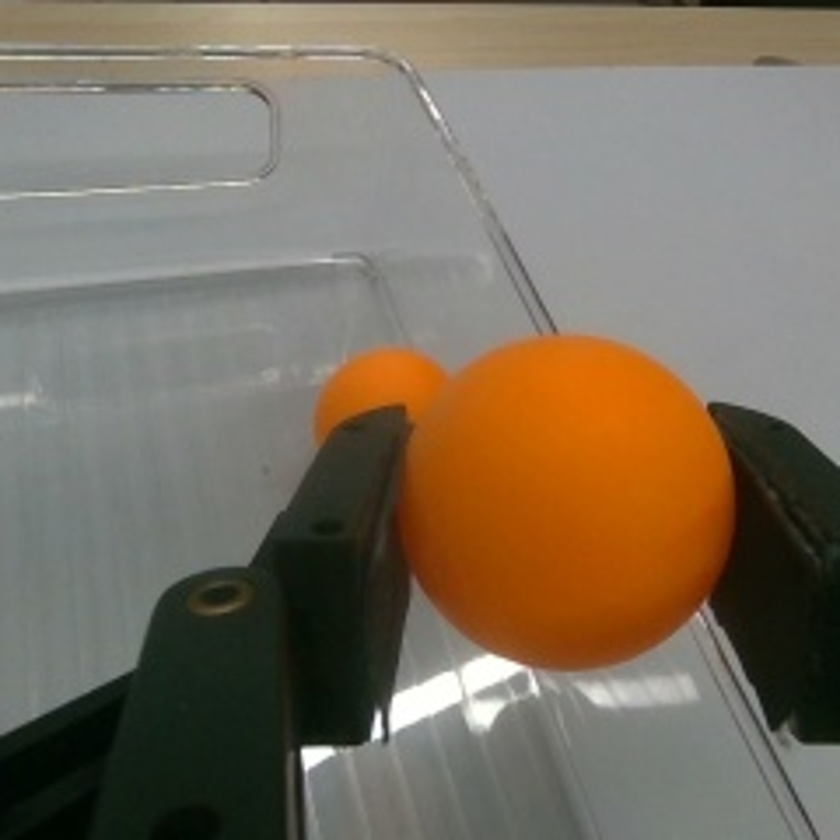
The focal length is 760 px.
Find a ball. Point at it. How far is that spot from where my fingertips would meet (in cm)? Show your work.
Where the fingertips would meet: pixel (548, 470), depth ≈ 11.4 cm
Ball: pixel (565, 502), depth ≈ 7.0 cm
Forward = object depth − fingertip depth = 7.0 − 11.4 = -4.4 cm
Right of the fingertips ≈ -0.2 cm
Down from the fingertips ≈ 0.0 cm
Total distance = √(forward² + right² + down²) = √((-4.4)² + (-0.2)² + 0.0²) = 4.4 cm
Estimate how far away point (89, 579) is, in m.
0.187
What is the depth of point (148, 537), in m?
0.195
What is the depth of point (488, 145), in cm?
32.3
